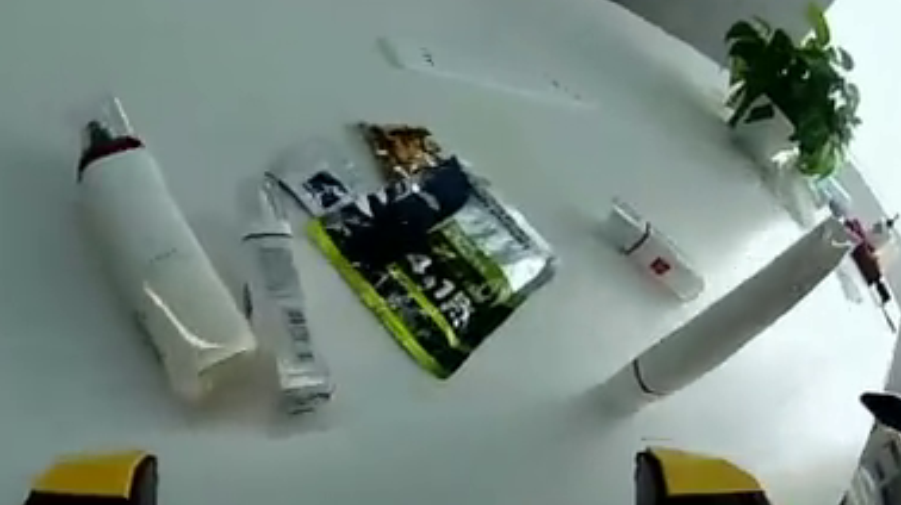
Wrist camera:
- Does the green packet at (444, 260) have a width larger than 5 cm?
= Yep.
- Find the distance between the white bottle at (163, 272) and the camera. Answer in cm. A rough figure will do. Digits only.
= 20
